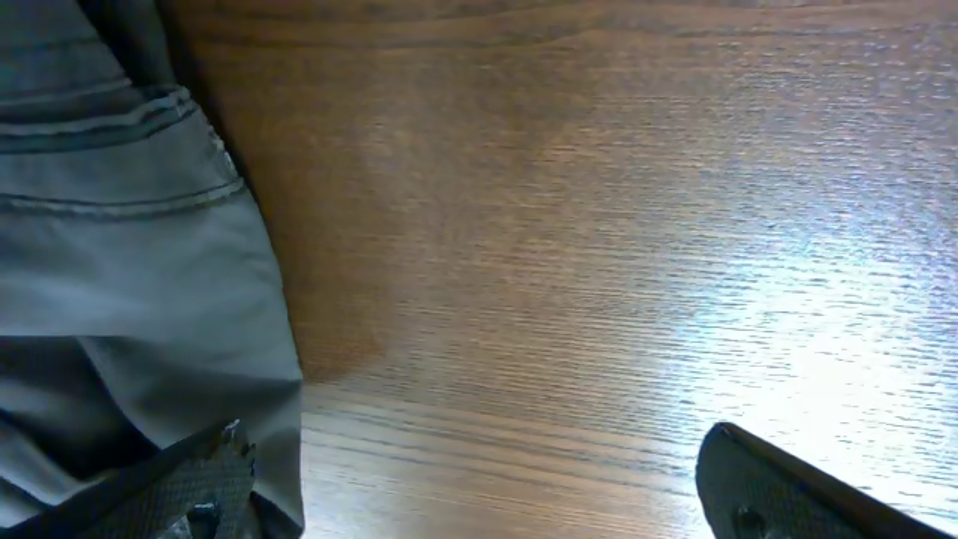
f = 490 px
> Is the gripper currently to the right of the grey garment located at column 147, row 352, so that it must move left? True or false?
True
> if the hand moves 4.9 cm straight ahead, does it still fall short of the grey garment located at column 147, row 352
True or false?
True
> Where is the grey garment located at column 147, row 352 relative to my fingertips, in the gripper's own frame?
11.4 cm left, 2.5 cm down, 6.8 cm forward
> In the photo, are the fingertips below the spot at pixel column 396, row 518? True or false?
False
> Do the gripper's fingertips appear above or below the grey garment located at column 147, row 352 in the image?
Below
